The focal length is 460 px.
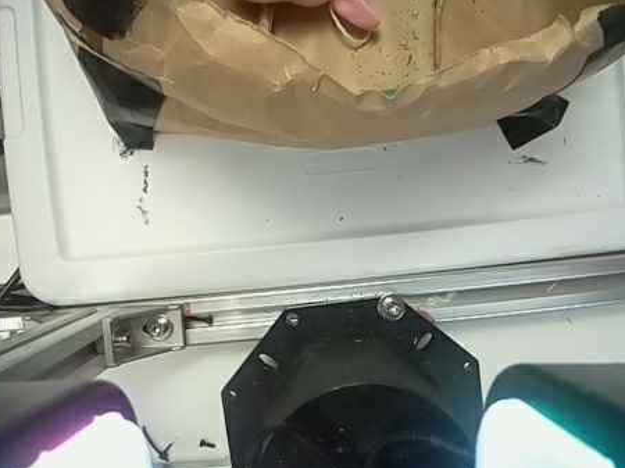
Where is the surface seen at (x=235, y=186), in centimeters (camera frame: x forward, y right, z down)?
(27.5, -4.6, -2.8)

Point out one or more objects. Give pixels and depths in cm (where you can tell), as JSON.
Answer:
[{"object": "metal rail", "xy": [429, 311]}, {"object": "white board", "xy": [332, 206], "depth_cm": 28.0}]

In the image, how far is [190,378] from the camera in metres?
0.267

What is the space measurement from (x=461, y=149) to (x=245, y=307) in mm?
165

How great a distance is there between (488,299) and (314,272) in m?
0.110

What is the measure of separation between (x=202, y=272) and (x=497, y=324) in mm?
186

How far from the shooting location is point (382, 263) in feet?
0.913

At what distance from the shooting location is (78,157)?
0.877ft

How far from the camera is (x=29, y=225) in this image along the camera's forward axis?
0.261m

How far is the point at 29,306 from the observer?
0.267m

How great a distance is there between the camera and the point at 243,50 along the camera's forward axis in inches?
5.82

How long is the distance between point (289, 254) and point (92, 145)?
0.444 feet

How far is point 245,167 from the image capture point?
0.276m

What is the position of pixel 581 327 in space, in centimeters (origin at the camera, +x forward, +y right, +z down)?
(29.3, 17.4, 6.0)

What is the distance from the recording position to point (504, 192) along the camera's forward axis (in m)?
0.289
